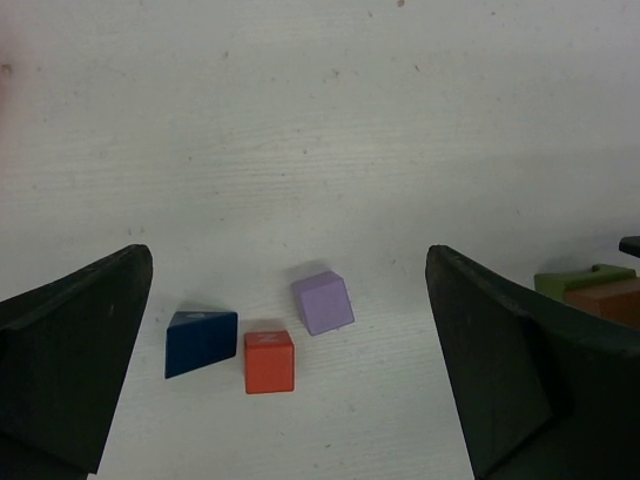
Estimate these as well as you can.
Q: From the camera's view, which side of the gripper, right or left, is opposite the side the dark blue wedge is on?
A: right
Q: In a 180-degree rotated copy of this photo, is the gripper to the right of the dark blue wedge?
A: no
